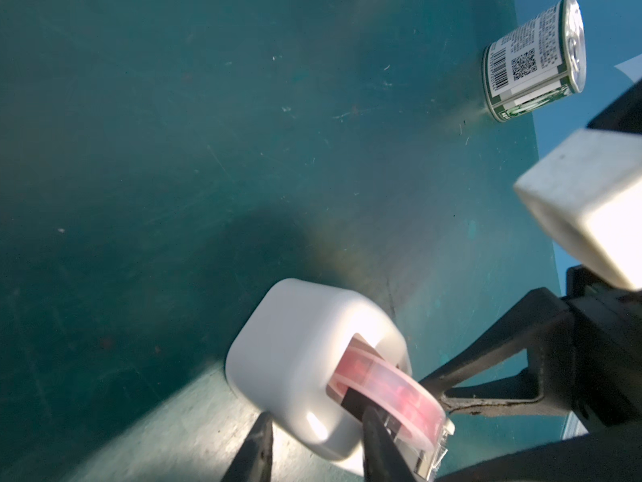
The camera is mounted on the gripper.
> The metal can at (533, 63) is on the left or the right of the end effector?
right
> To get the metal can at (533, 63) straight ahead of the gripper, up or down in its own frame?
up
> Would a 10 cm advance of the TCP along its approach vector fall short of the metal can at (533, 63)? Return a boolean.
true
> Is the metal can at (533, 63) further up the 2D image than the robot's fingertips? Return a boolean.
true
